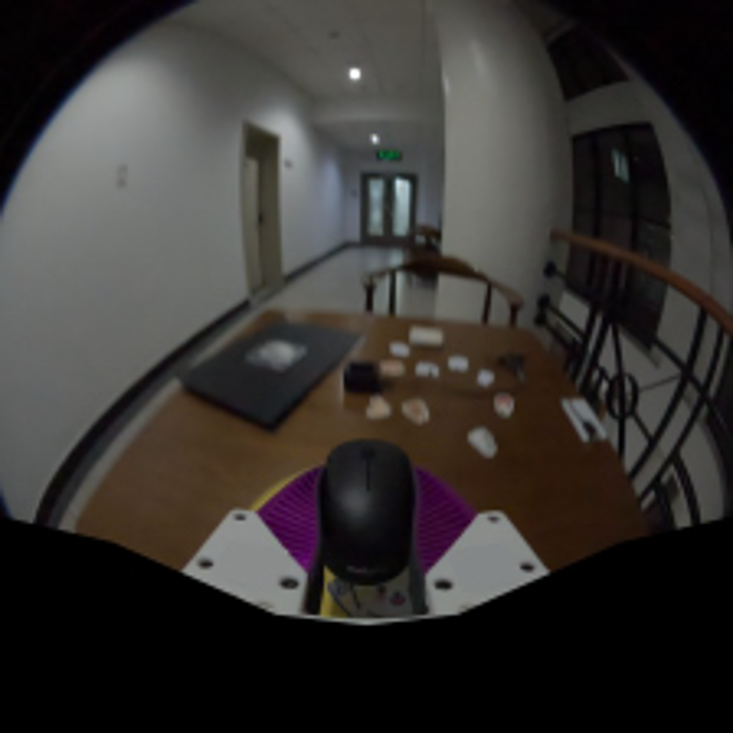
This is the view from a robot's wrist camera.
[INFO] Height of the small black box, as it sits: 3.1 centimeters
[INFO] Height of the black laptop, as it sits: 1.6 centimeters
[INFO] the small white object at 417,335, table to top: 1.8 centimeters
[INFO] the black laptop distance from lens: 43.1 centimeters
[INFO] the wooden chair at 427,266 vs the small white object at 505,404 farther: The wooden chair
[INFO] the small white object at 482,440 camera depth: 33.9 centimeters
